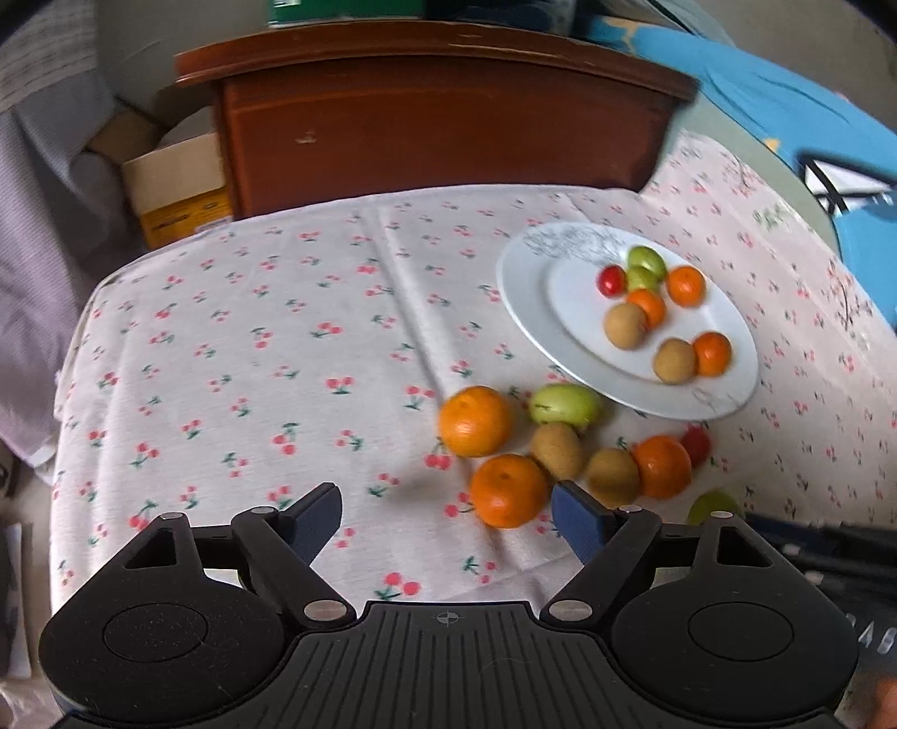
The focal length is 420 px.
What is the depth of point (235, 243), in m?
0.30
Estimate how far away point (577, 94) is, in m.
0.31
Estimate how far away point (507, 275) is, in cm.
27.0
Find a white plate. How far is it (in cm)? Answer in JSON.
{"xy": [524, 303], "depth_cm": 25.7}
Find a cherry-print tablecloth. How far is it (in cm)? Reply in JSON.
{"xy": [252, 365], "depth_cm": 22.5}
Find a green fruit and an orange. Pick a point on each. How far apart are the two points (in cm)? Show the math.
Green fruit: at (565, 404), depth ≈ 19.8 cm
Orange: at (507, 491), depth ≈ 16.8 cm
Gap in the image plane ≈ 4.7 cm
Depth gap = 19.8 - 16.8 = 3.0 cm
Distance = √(gap in the image plane² + depth gap²) = √(4.7² + 3.0²) = 5.6 cm
